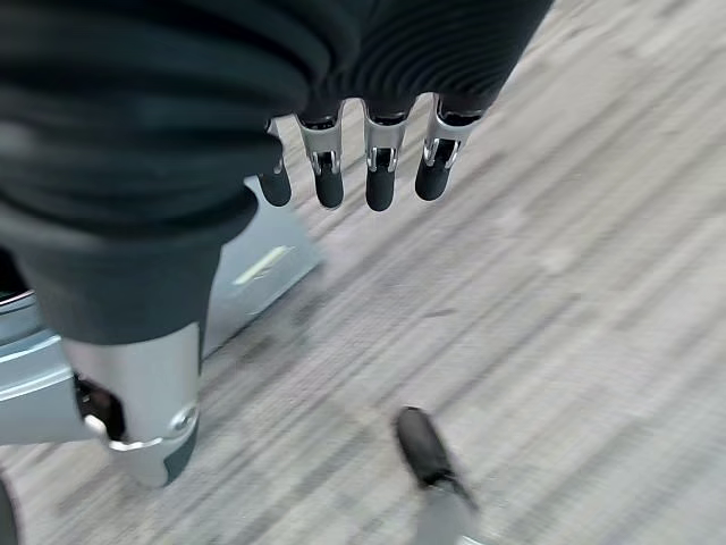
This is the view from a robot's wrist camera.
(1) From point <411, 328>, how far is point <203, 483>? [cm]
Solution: 43.5
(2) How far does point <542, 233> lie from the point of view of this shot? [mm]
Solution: 629
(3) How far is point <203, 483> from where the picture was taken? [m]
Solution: 0.601
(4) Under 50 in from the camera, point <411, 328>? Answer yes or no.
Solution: Yes.
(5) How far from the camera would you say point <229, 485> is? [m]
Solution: 0.592
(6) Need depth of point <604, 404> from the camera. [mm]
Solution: 538
